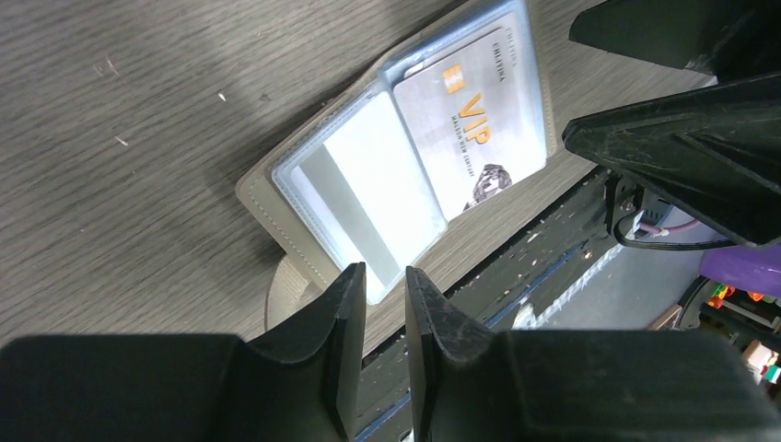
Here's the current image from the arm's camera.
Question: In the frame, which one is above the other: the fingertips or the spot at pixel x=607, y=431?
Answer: In the frame, the fingertips are above the spot at pixel x=607, y=431.

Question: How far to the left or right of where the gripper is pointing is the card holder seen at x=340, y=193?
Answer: For the card holder seen at x=340, y=193: 1.8 cm left.

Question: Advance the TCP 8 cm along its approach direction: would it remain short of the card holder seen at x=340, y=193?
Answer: No.

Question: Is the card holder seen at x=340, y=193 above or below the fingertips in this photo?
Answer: The card holder seen at x=340, y=193 appears above the fingertips in the photo.

